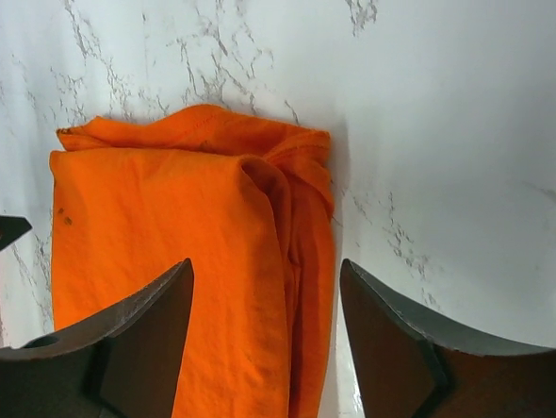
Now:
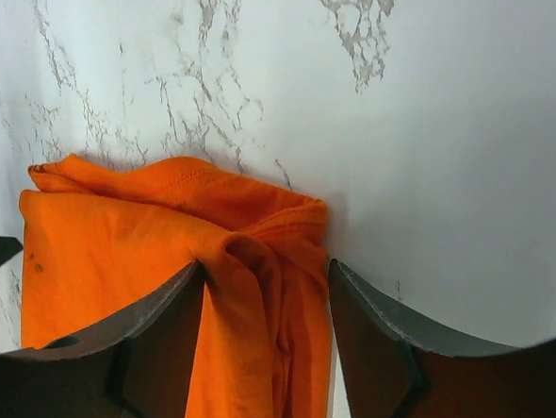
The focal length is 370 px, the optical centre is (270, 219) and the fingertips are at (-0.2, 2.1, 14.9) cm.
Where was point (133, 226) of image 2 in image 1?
[158, 166]
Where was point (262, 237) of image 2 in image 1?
[274, 161]
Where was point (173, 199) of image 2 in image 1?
[195, 140]
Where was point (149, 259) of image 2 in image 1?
[174, 194]
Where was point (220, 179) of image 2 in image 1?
[237, 119]
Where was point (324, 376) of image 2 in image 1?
[330, 284]
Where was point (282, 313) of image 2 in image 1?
[292, 229]
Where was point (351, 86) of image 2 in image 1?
[349, 30]
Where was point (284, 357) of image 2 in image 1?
[295, 268]
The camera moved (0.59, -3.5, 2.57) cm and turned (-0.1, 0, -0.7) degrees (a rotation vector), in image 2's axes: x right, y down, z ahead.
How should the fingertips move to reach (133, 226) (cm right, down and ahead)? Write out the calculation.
Same point in image 1: (158, 166)
Lens distortion: small
With the camera's turn undone = (158, 166) rotated by (0.1, 0, 0.7) degrees = (159, 164)
Shift in y = 164 − 226 = -62 px
Pixels from centre = 164 − 219 = -55 px
Depth = (focal length × move down − pixels from centre × move ahead) / shift = (370 × (-3.5) − (-55) × 2.57) / (-62) = (-1295 − (-141.35)) / (-62) = -1153.65 / (-62) = 18.6 cm
Right of the camera = (x − centre x) × depth / focal length = (133 − 270) × 18.6 / 370 = -6.9 cm
Down from the camera = (y − centre y) × depth / focal length = (226 − 219) × 18.6 / 370 = 0.4 cm
From the fingertips = (right, down, depth) − fingertips = (-6.9, 0.4, 18.6) − (-0.2, 2.1, 14.9) = (-6.7, -1.7, 3.7) cm
Would closing now pinch that exact spot? no
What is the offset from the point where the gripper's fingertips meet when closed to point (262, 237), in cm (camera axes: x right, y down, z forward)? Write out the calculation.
Same point in image 1: (274, 161)
Lens distortion: small
With the camera's turn undone = (274, 161) rotated by (0.1, 0, 0.7) degrees = (275, 160)
Shift in y = 160 − 237 = -77 px
Pixels from centre = 160 − 219 = -59 px
Depth = (focal length × move down − pixels from centre × move ahead) / shift = (370 × (-3.5) − (-59) × 2.57) / (-77) = (-1295 − (-151.63)) / (-77) = -1143.37 / (-77) = 14.8 cm
Right of the camera = (x − centre x) × depth / focal length = (262 − 270) × 14.8 / 370 = -0.3 cm
Down from the camera = (y − centre y) × depth / focal length = (237 − 219) × 14.8 / 370 = 0.7 cm
From the fingertips = (right, down, depth) − fingertips = (-0.3, 0.7, 14.8) − (-0.2, 2.1, 14.9) = (-0.1, -1.4, -0.1) cm
Would closing now pinch that exact spot? maybe
